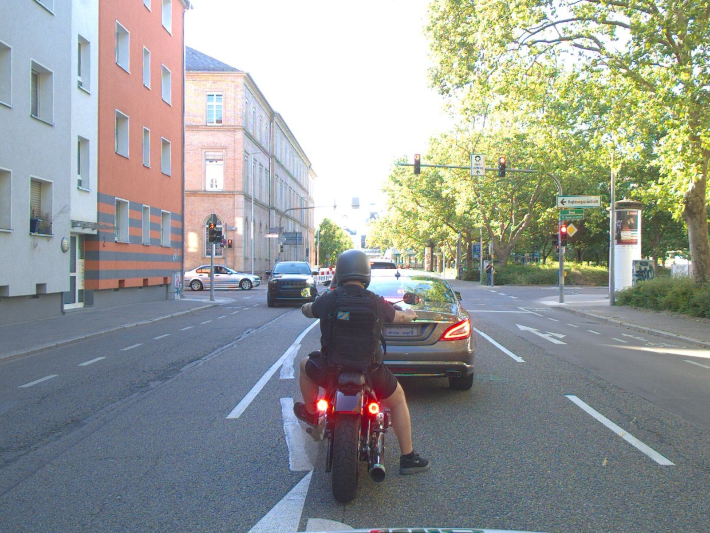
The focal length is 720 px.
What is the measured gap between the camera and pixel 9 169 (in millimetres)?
16797

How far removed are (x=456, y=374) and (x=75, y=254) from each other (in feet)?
53.9

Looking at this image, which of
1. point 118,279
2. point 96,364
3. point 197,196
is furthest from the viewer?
point 197,196

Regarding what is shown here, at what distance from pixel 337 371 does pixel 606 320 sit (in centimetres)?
1804

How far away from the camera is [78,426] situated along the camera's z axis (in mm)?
7159

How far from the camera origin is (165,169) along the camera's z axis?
29819 mm

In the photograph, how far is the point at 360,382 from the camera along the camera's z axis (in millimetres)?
4591

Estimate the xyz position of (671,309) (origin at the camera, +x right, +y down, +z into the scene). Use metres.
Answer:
(9.52, 1.25, 21.15)

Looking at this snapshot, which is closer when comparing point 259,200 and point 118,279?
point 118,279

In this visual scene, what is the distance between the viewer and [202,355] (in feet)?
41.6

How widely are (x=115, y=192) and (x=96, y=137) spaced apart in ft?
6.65

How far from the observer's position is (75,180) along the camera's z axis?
2055 centimetres

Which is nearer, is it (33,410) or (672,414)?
(672,414)

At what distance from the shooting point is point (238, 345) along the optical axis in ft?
45.8

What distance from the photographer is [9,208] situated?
17.0 m

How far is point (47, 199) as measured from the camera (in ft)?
62.5

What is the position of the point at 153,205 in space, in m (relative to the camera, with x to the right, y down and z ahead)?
(-7.60, -2.20, 27.44)

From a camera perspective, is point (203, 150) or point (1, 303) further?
point (203, 150)

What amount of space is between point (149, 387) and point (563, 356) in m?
6.83

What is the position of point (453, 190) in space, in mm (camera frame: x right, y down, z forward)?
(8348, -6130, 60444)

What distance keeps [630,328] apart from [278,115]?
4645 cm

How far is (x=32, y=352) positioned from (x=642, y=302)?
61.6 feet

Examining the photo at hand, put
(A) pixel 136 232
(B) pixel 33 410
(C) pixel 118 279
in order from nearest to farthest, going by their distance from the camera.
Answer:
(B) pixel 33 410, (C) pixel 118 279, (A) pixel 136 232
